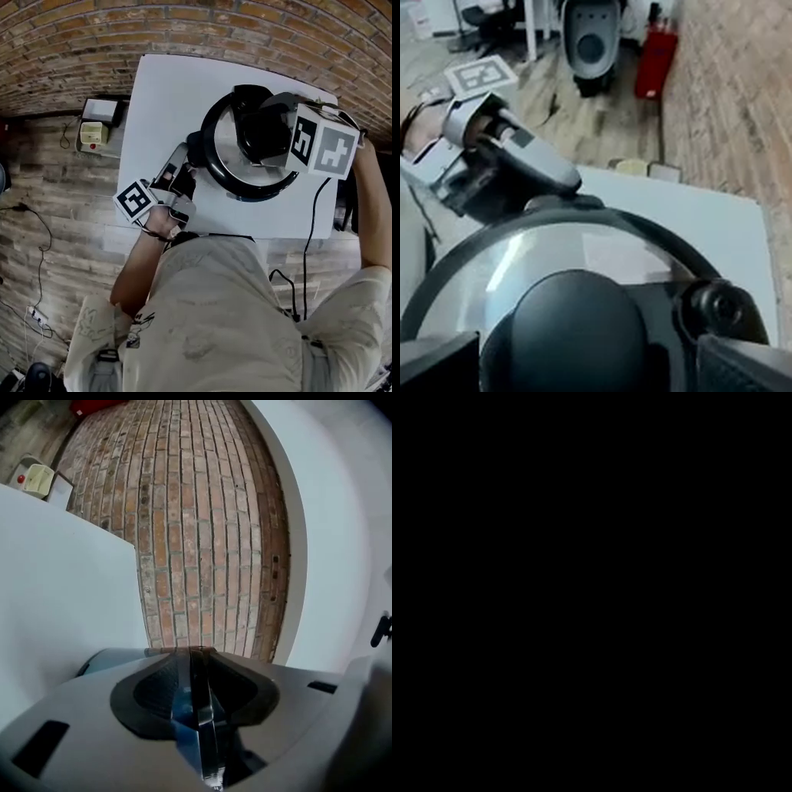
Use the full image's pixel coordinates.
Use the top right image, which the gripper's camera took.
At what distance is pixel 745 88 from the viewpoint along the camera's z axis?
0.624 meters

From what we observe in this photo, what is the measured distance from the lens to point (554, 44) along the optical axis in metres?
2.397

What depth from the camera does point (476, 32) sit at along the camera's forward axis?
2.358 meters

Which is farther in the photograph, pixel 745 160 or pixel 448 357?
pixel 745 160

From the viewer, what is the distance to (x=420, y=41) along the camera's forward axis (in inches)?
98.34

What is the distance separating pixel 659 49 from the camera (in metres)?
1.572

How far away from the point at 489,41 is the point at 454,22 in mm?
606

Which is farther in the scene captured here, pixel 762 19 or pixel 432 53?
pixel 432 53

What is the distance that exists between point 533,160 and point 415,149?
14.0 cm

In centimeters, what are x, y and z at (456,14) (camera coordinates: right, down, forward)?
(-143.6, -194.4, 219.4)

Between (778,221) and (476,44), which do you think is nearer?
(778,221)

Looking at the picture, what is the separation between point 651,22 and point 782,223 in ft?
5.725

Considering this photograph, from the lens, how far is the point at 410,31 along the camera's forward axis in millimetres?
2487

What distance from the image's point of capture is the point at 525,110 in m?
1.750

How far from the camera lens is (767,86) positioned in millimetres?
517

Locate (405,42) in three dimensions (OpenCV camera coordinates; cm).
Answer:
(-234.9, -197.9, 251.3)

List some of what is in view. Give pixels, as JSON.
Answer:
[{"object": "small black valve", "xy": [722, 307]}]

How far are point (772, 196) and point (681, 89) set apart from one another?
1000mm
